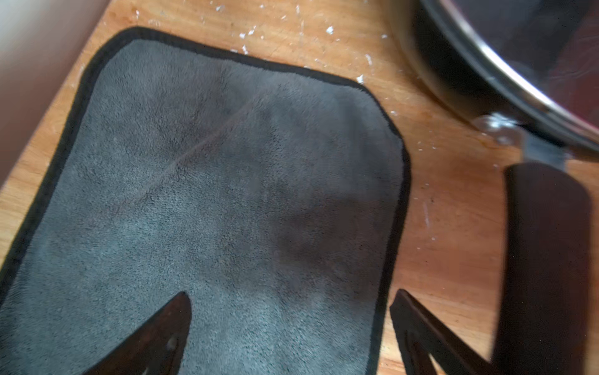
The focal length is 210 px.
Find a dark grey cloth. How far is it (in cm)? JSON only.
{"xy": [229, 188], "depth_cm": 17.3}
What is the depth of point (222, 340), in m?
0.162
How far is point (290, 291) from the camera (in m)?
0.165
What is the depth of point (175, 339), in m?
0.084
